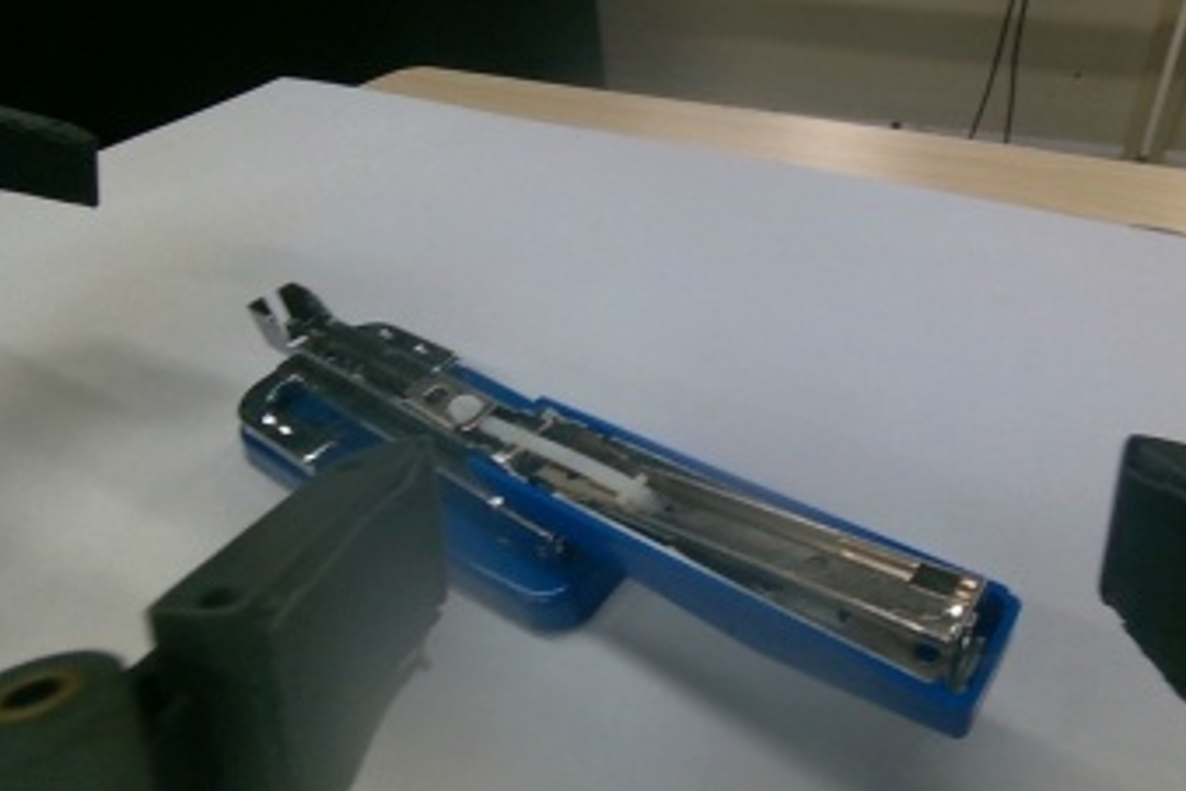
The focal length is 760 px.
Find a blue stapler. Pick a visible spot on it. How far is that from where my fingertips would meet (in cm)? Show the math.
Where the fingertips would meet: at (765, 463), depth ≈ 11.2 cm
Blue stapler: at (579, 509), depth ≈ 15.3 cm
Ahead = object depth - fingertip depth = 15.3 - 11.2 = 4.1 cm
Right of the fingertips ≈ -3.4 cm
Down from the fingertips ≈ 1.2 cm
Total distance = √(ahead² + right² + down²) = √(4.1² + (-3.4)² + 1.2²) = 5.5 cm
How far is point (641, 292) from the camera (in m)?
0.269
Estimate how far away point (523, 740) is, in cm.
15.1
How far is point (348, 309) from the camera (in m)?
0.282
